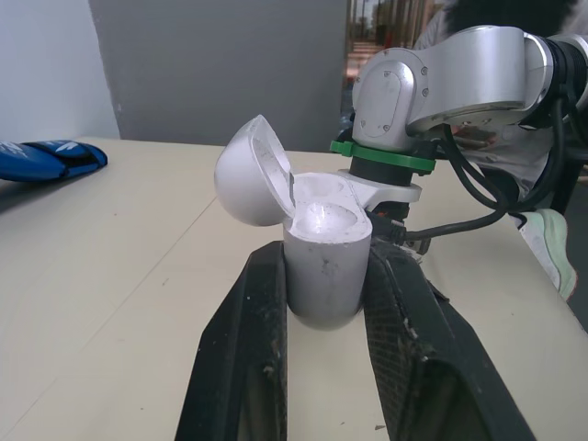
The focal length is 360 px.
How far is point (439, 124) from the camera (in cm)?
23.1
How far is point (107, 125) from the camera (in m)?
0.785
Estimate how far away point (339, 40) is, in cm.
77.0
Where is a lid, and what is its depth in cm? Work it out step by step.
Pixel: (254, 179)
Endpoints: (234, 135), (272, 224)
Apparent span = sqrt((272 - 234)^2 + (224 - 135)^2) = 97 px
Real span ≈ 2.4 cm
Depth = focal length * real span / apparent span = 360 * 2.4 / 97 = 8.9 cm
